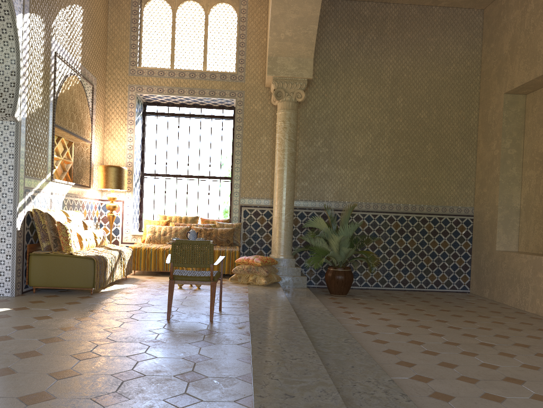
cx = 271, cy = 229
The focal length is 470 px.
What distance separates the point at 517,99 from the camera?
41.2ft

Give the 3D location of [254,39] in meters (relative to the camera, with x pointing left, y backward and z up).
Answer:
(0.48, -13.43, 5.44)

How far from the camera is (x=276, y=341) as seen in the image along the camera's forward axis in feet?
19.8

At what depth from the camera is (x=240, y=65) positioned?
1343cm

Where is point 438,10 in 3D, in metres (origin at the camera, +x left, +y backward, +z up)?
(-4.87, -13.72, 6.40)

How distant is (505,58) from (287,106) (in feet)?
19.5

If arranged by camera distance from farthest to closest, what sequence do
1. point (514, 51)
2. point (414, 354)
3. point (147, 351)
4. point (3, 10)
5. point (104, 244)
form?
point (514, 51) → point (104, 244) → point (3, 10) → point (414, 354) → point (147, 351)

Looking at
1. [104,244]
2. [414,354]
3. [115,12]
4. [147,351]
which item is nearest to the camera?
[147,351]

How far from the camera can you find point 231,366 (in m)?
4.94

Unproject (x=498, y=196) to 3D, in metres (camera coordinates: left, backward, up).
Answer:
(-6.09, -12.59, 0.90)

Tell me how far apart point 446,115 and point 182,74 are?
776 centimetres

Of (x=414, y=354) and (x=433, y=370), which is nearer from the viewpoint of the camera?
(x=433, y=370)

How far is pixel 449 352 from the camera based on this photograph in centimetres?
723

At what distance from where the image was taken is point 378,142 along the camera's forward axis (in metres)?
13.7

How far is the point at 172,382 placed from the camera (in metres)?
4.38

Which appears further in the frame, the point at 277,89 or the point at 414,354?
the point at 277,89

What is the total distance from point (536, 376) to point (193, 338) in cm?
453

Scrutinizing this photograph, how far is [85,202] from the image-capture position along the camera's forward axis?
471 inches

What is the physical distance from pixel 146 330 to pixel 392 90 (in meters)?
10.5

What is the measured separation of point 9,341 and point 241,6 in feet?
36.8

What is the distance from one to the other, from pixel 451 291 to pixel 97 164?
1076 cm

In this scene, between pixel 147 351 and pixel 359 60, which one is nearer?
pixel 147 351

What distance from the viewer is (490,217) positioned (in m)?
13.0
